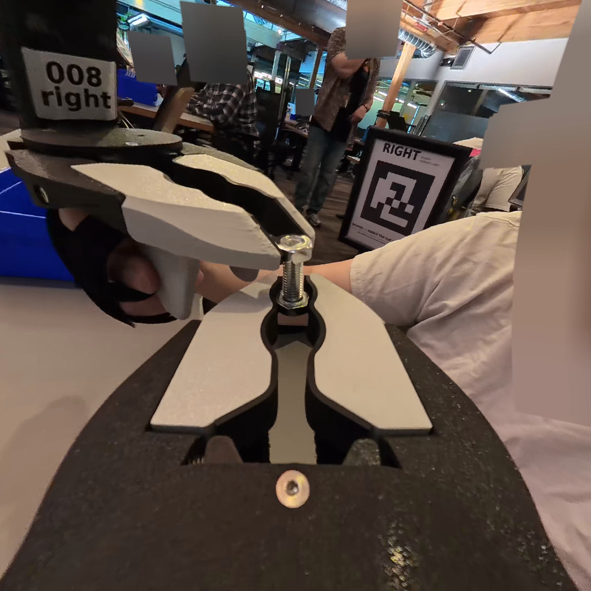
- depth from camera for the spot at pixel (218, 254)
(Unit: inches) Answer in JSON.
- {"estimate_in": 3.7}
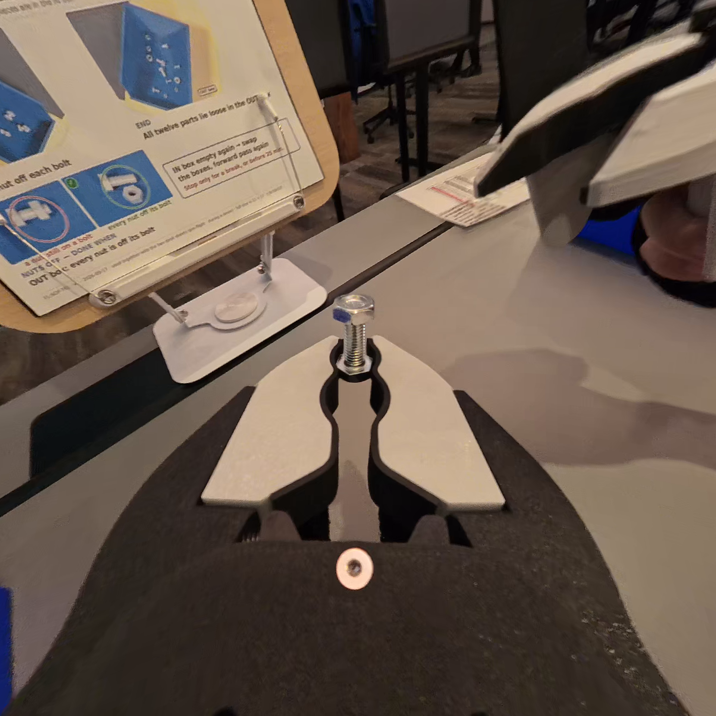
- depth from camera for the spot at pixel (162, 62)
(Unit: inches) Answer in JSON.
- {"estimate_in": 9.4}
